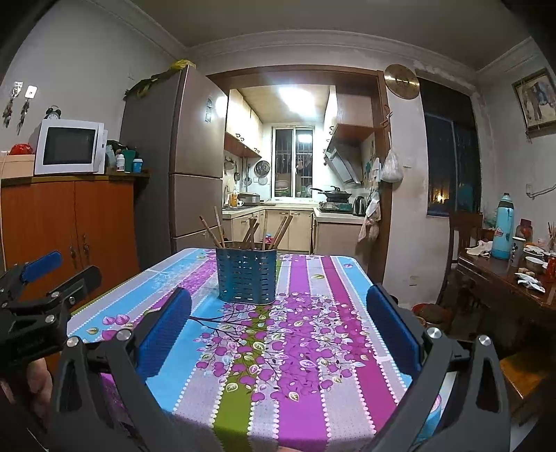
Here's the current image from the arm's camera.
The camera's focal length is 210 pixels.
Prompt: width check, the blue perforated utensil holder vs 8 centimeters: is it wider
Format: JSON
Response: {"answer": true}

Prompt: How far apart are the blue perforated utensil holder seen at [246, 275] and the striped floral cloth seen at [313, 348] in real space, point to point in cm? Format: JSON
Response: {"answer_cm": 22.9}

Prompt: Along the viewing direction, how far away is the blue perforated utensil holder in cm? Format: JSON
Response: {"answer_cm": 48.9}

